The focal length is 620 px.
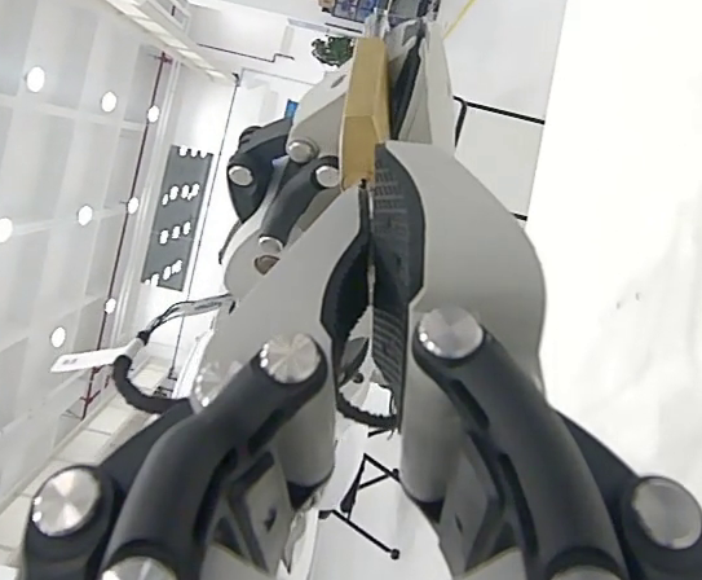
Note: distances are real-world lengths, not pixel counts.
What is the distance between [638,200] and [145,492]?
1.357ft

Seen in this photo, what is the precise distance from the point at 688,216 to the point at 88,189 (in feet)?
23.543

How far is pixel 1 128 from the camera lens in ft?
17.396

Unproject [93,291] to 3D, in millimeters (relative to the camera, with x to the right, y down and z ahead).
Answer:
(-2961, 5, 7288)

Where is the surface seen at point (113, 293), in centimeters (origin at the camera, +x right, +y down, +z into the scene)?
(-280.1, 1.8, 749.2)

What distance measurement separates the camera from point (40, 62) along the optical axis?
5508 millimetres

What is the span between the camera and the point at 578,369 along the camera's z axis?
18.66 inches

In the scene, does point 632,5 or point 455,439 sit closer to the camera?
point 455,439

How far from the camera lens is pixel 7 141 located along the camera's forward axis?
214.01 inches

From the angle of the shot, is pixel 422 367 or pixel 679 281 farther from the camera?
pixel 679 281

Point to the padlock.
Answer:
(361, 117)

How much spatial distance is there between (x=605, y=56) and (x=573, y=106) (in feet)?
0.204

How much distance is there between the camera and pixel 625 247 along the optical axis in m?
0.426

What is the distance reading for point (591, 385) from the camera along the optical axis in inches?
17.79

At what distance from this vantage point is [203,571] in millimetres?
81

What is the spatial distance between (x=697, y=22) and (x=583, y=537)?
39.4 centimetres

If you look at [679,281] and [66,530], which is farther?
[679,281]

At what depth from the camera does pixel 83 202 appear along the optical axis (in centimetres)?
671.5
